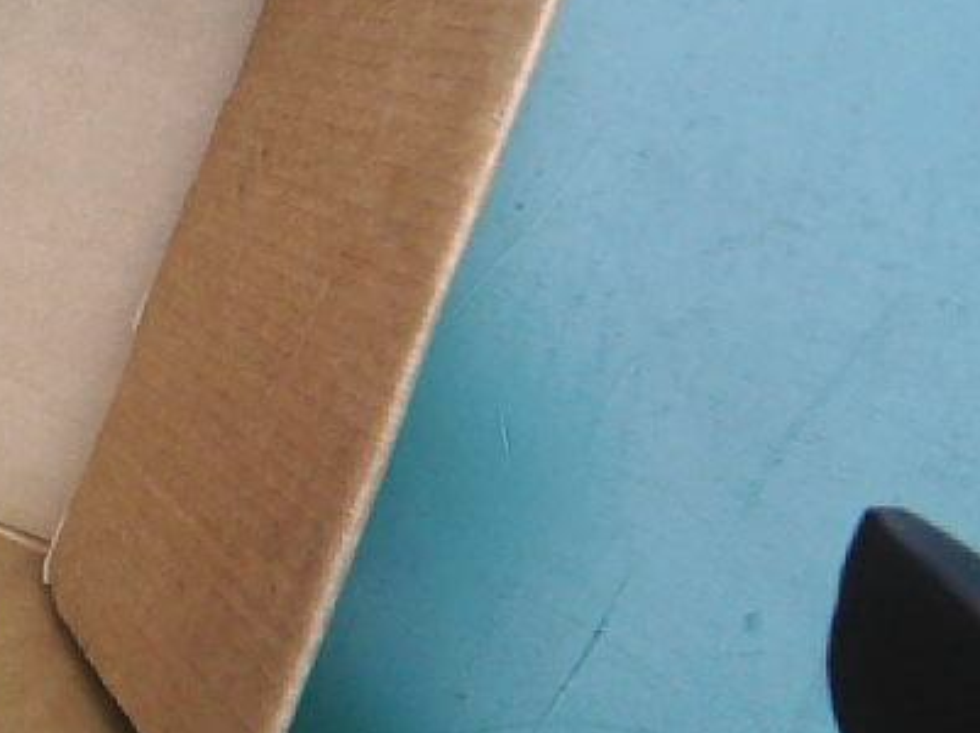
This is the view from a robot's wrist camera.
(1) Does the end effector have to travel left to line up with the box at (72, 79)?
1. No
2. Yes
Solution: 2. Yes
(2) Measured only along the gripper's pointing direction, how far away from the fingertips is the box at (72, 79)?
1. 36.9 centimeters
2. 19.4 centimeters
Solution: 2. 19.4 centimeters
